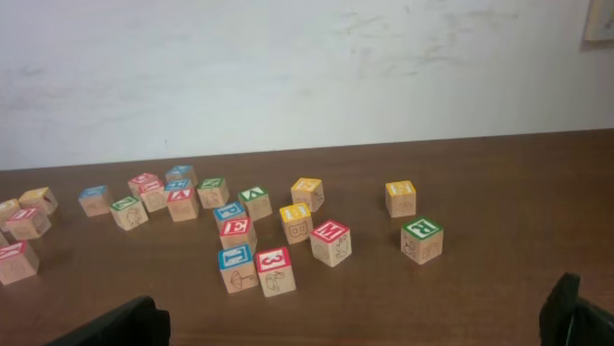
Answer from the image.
Prompt: How wide do my fingers need to spread to hold the block at (274, 267)? I need it in millimetres. Just the number.
Response: 30

Prompt: How wide do my fingers need to spread to hold the wooden cube at (422, 232)? I need it in millimetres. Just the number.
Response: 38

Prompt: How far into the scene is the block at (274, 267), counting from the camera? I need it in millimetres. Just the number.
Response: 328

